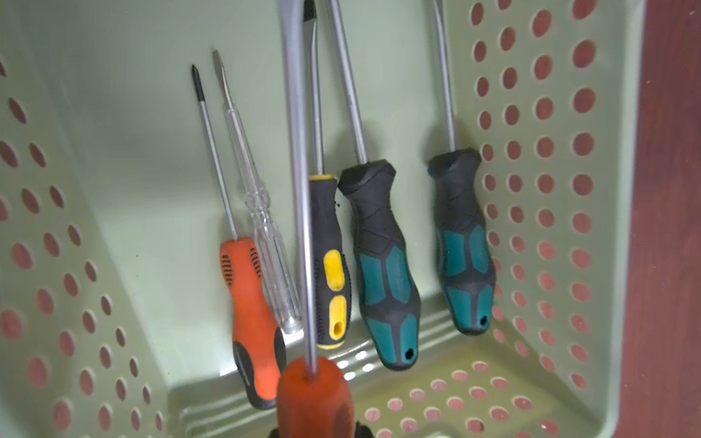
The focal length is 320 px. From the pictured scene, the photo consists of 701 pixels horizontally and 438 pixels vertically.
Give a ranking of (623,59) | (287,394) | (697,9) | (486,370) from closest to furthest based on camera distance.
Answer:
(287,394)
(623,59)
(486,370)
(697,9)

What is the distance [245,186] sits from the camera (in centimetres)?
16.5

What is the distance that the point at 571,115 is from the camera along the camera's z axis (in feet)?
0.45

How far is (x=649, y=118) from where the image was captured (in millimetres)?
250

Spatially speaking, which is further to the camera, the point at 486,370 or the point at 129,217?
the point at 486,370

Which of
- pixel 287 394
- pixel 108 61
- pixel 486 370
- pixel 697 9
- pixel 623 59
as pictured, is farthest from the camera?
pixel 697 9

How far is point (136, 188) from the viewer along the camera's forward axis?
0.487 feet

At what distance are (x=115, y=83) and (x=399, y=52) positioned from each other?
0.14 metres

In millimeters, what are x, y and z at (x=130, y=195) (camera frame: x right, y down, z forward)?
(-105, -10, 148)

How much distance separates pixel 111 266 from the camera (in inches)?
5.74

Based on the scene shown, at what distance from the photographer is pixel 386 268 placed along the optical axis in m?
0.17

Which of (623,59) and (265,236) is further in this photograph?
(265,236)

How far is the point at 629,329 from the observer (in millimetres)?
281

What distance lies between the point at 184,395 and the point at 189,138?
0.428 feet

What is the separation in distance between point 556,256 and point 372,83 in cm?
11.9

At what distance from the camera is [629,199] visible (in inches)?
5.13

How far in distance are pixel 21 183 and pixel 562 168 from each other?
204 millimetres

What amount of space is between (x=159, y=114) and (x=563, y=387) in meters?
0.23

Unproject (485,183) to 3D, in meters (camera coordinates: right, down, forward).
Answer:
(0.071, -0.017, 0.181)

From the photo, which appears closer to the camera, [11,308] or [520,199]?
[11,308]

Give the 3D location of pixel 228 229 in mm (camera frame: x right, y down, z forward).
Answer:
(-64, 6, 165)

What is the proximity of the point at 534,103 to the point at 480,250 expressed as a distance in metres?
0.07

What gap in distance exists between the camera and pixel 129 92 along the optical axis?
0.470 feet
